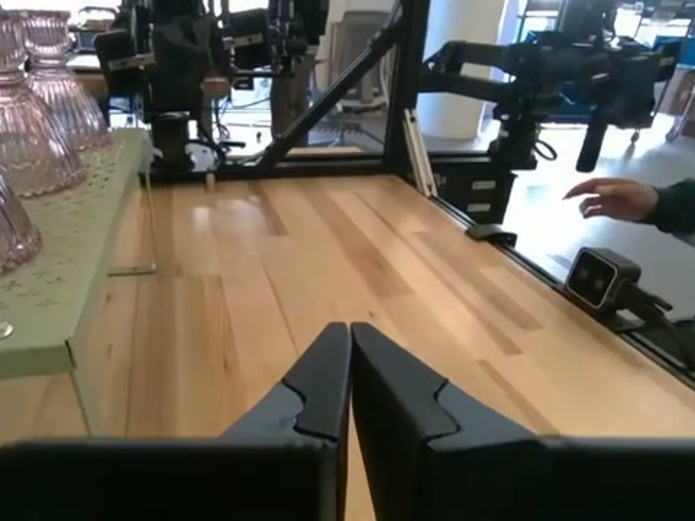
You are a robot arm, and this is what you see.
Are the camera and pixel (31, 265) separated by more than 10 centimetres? yes
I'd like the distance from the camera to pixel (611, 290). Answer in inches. approx. 18 inches
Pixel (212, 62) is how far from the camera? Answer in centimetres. approx. 53 centimetres
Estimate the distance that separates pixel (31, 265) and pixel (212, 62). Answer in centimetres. approx. 42 centimetres
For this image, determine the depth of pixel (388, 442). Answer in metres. approx. 0.07 metres
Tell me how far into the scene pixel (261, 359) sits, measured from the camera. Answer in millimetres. approx. 371 millimetres
